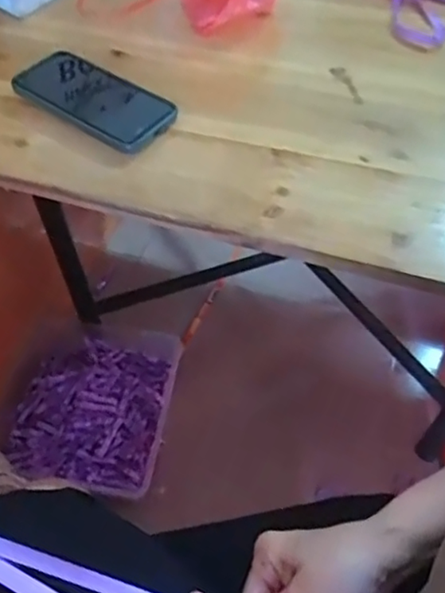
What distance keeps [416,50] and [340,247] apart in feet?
0.97

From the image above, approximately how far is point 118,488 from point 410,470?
54.7 centimetres

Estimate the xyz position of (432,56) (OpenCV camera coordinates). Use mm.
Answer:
(224, -257, 634)

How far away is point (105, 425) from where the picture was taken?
105.2 cm

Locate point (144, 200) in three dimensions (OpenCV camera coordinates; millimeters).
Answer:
(-69, -84, 522)

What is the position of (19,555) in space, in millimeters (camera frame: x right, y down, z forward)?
(-126, 159, 376)

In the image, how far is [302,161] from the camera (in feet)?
1.79

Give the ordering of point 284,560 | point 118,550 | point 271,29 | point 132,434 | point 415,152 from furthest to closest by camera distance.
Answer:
point 132,434, point 271,29, point 415,152, point 118,550, point 284,560

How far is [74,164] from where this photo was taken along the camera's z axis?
552 millimetres

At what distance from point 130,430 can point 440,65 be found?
2.469 feet

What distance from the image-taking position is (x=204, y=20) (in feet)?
2.19

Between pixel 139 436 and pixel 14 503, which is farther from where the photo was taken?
pixel 139 436

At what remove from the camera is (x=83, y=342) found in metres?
1.15

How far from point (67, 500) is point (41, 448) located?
0.56m

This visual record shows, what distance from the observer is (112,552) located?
1.623 ft

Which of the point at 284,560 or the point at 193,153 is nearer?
the point at 284,560

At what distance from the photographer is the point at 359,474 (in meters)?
1.17

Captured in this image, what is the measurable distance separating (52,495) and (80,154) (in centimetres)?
30.8

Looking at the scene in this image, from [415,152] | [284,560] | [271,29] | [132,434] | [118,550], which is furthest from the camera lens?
[132,434]

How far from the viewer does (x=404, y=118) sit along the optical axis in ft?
1.90

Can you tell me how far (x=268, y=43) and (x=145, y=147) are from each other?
0.23 meters

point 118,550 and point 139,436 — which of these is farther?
point 139,436

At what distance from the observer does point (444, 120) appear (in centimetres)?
57.4
